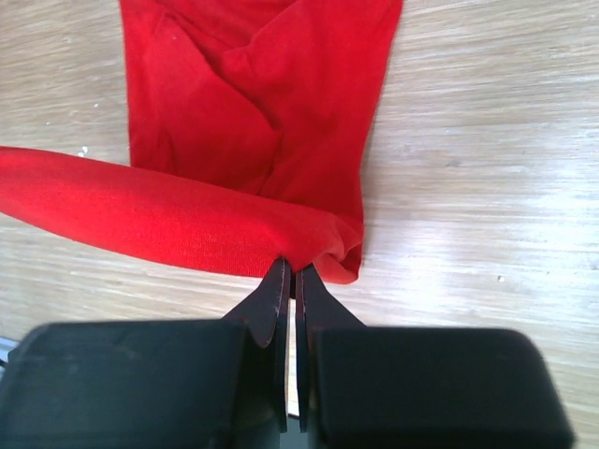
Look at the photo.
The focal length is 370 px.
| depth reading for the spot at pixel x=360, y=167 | 29cm |
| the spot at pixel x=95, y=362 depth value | 3cm |
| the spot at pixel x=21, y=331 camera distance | 52cm |
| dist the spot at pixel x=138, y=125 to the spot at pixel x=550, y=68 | 33cm |
